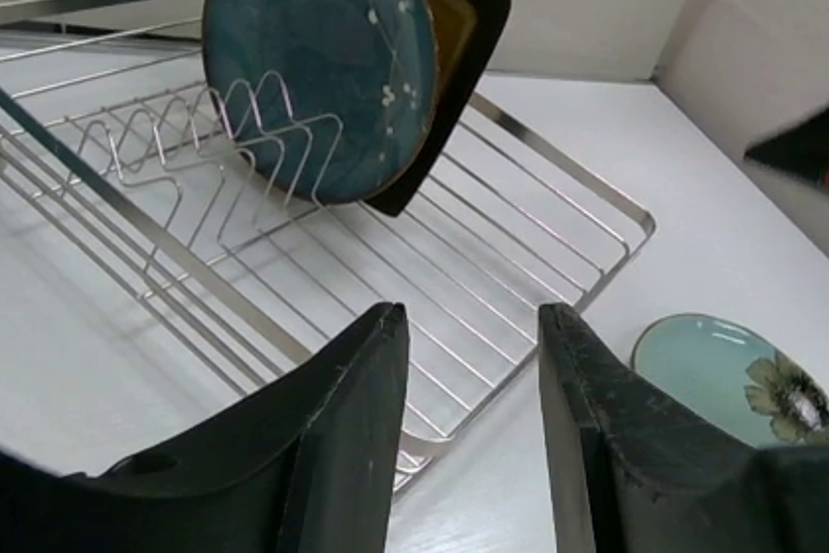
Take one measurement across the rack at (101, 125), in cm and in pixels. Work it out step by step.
Real size ≈ 42.9 cm
Opposite edges: (19, 2), (526, 363)
Size in the image = √((526 − 19)² + (363 − 2)²) = 622 px
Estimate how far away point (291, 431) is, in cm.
8.4
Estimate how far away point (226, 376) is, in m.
0.468
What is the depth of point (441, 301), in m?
0.596
